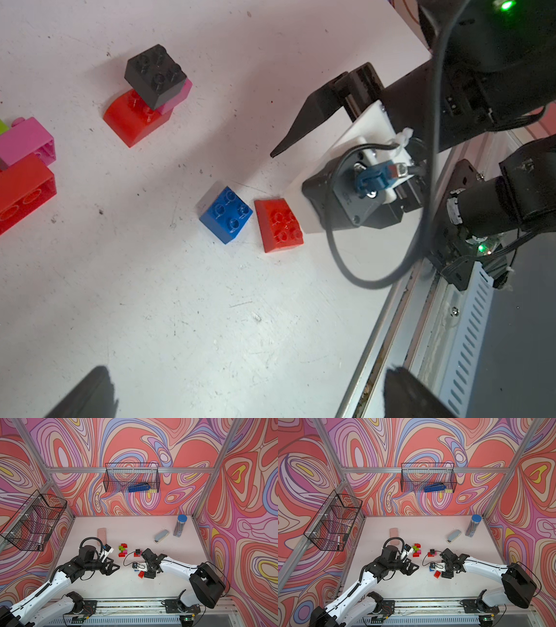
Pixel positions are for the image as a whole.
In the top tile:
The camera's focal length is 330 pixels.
The black brick at pixel (155, 75) has a width of 0.037 metres.
The camera is separated from the black brick at pixel (155, 75) by 0.238 metres.
